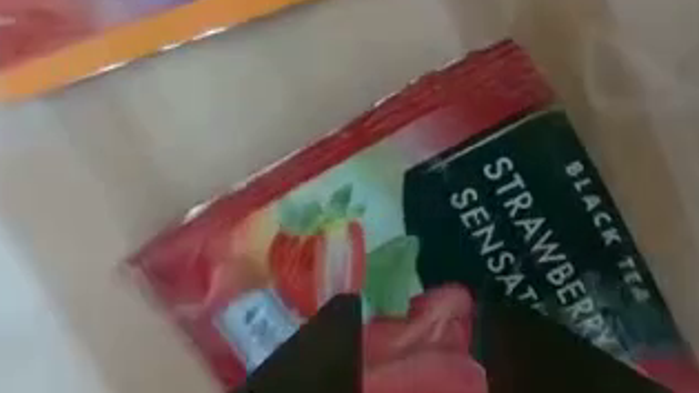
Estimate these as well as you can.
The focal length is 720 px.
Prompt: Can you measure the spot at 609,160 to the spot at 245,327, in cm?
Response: 6.2 cm

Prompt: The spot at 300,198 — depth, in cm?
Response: 10.9 cm

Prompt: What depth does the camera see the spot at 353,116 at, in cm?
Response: 10.9 cm

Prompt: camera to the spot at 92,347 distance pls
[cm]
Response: 13.8 cm

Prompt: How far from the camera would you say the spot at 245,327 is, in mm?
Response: 118 mm

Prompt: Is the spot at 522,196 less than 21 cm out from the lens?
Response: yes

